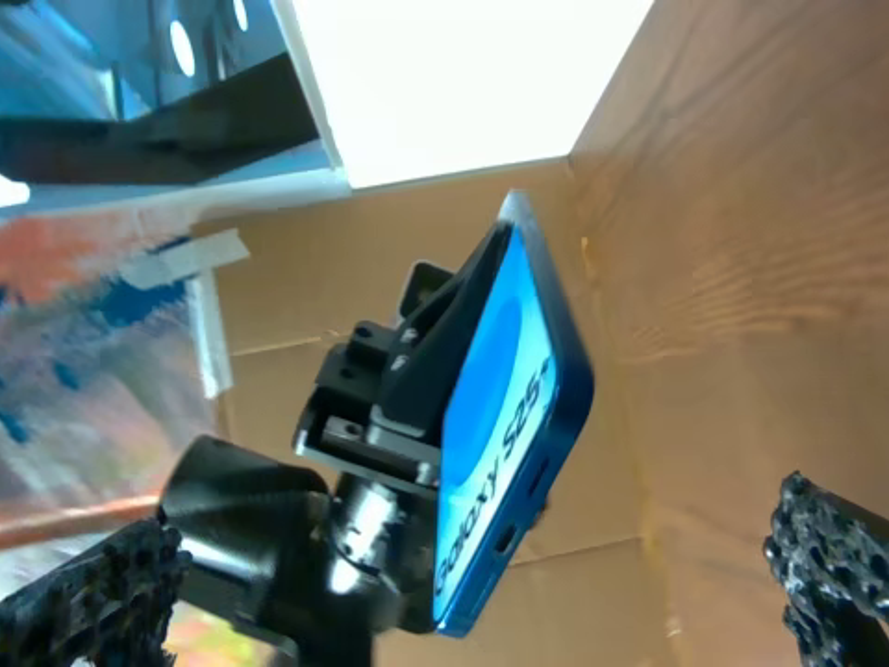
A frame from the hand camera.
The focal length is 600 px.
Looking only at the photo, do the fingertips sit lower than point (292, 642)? No.
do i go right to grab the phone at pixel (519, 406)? Yes.
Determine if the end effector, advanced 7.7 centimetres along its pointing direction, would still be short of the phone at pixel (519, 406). No.
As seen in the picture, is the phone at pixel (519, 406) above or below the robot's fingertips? Above.
